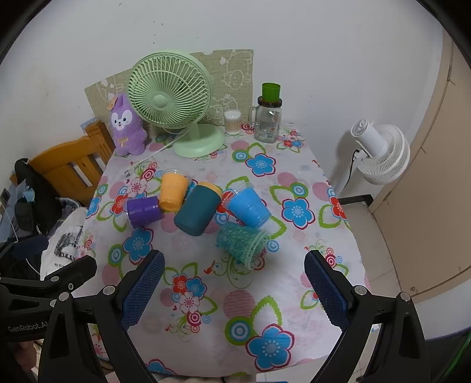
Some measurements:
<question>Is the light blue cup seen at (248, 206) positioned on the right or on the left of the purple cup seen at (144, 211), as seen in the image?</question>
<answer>right</answer>
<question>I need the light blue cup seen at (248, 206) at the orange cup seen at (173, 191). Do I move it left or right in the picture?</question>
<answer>left</answer>
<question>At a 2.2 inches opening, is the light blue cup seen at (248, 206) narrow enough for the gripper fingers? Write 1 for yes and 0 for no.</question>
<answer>0</answer>
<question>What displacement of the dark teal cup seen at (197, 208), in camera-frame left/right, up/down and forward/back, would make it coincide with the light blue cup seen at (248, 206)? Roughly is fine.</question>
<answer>4 inches right / 0 inches up / 0 inches back</answer>
